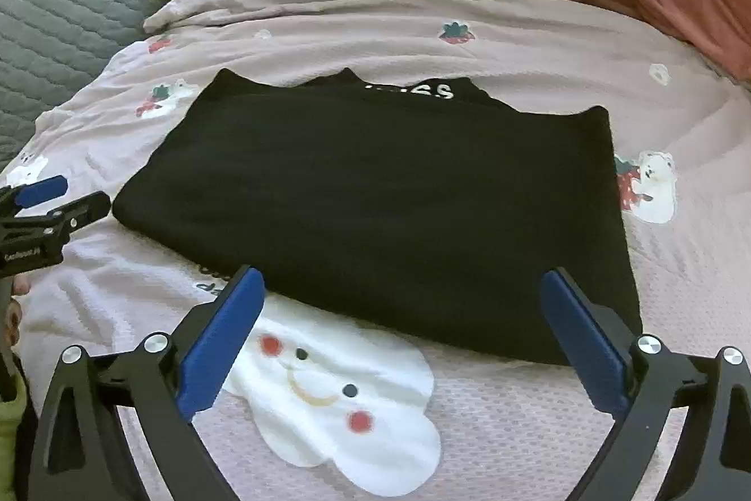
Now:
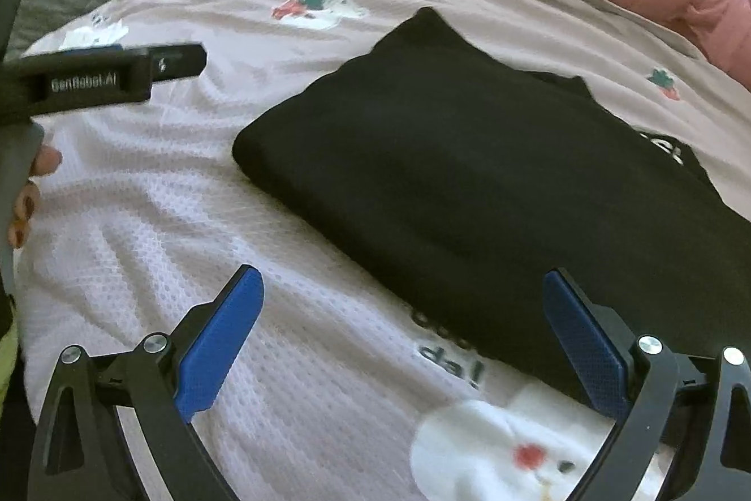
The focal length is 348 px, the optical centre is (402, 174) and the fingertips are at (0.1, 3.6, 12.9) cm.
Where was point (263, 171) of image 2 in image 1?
[136, 223]
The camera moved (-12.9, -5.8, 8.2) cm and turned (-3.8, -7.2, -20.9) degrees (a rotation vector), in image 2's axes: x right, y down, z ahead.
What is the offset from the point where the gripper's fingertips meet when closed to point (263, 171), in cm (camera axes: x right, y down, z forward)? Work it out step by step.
Same point in image 1: (136, 223)
Lens distortion: too large to triangulate
Depth by eye ≈ 17.3 cm
Right of the camera ≈ -7.4 cm
Down from the camera ≈ -0.1 cm
From the fingertips = (right, down, depth) - fingertips = (-7.4, -0.1, 17.3) - (0.1, 3.6, 12.9) = (-7.5, -3.7, 4.4) cm
Is that point where the fingertips would close? no
